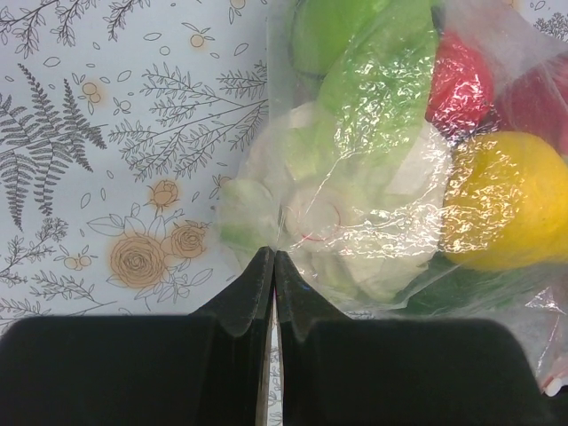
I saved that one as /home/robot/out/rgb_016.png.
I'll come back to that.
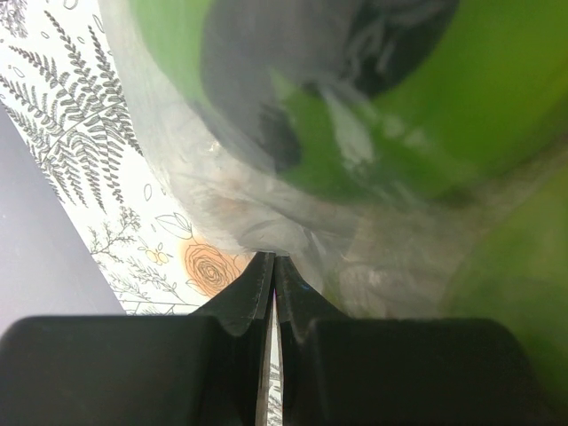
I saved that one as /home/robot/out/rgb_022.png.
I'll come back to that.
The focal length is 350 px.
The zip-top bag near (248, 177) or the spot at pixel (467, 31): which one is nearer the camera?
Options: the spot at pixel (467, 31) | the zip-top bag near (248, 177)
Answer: the spot at pixel (467, 31)
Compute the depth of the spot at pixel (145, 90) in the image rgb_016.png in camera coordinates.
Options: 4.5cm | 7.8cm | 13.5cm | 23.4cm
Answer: 23.4cm
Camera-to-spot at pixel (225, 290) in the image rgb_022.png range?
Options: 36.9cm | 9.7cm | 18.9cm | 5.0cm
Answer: 9.7cm
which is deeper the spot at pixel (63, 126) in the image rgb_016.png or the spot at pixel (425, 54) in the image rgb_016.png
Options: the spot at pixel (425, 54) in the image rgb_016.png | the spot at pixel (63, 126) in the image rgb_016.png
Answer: the spot at pixel (63, 126) in the image rgb_016.png
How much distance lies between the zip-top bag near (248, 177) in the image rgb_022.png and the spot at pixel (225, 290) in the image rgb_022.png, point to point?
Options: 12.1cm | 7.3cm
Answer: 7.3cm
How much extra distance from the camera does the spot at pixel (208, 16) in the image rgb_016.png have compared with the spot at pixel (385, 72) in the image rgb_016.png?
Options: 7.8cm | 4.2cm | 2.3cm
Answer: 7.8cm
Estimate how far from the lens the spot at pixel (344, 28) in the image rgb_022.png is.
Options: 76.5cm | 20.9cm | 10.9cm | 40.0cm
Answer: 10.9cm
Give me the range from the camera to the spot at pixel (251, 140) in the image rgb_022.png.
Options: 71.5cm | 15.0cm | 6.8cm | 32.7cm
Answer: 15.0cm
